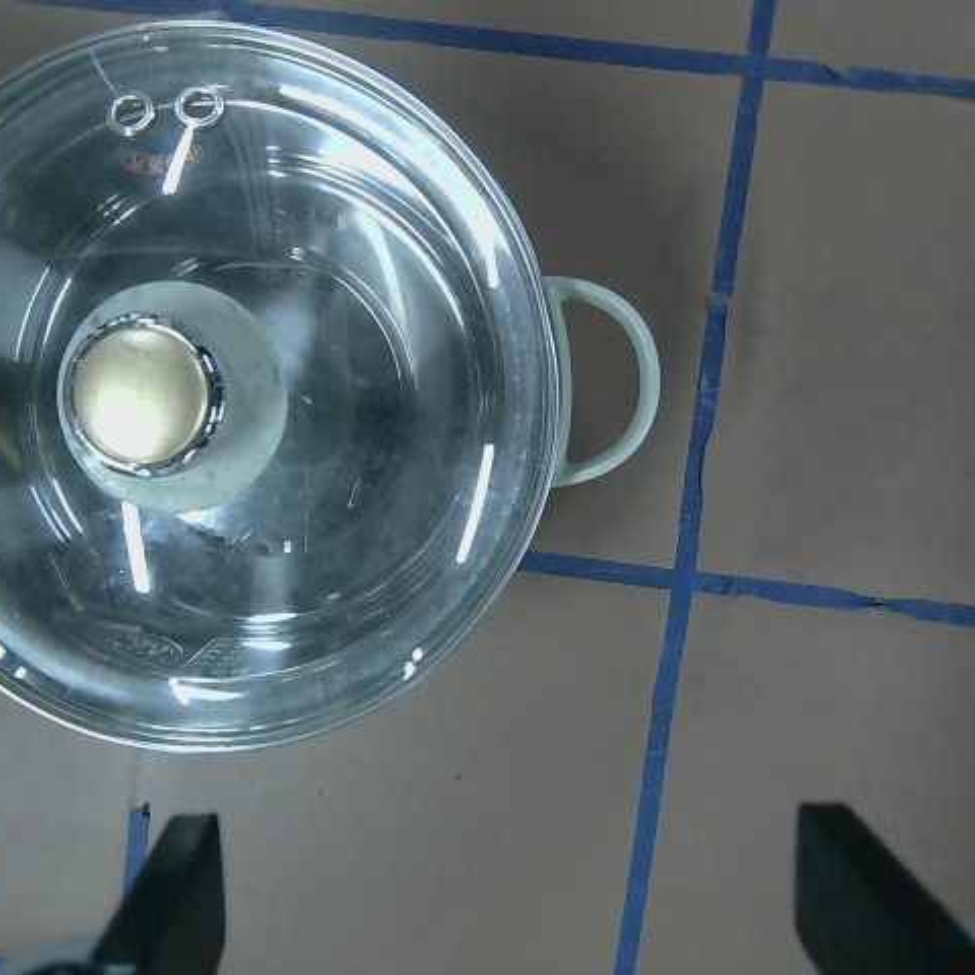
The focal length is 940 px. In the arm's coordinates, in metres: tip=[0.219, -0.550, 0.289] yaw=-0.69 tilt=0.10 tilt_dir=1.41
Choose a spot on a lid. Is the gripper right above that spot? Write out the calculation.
Lid: at (200, 364)
Going straight down, the gripper lands at: (491, 604)
Offset right in the image ~ -0.081 m
Offset up in the image ~ 0.093 m
Image right, in the arm's axes = (cos(yaw), sin(yaw)) = (cos(-0.69), sin(-0.69)) = (0.771, -0.637)
Image up, in the arm's axes = (-sin(yaw), cos(yaw)) = (0.637, 0.771)
Move = offset right * image right + offset up * image up = -0.081 * (0.771, -0.637) + 0.093 * (0.637, 0.771) = (-0.003, 0.123) m
Goal = tip + move = (0.219, -0.550) + (-0.003, 0.123) = (0.216, -0.427) m
Length of the move = sqrt((-0.003)**2 + 0.123**2) = 0.123 m
Lined up (within 0.02 m)? 0.123 >= 0.02, so no
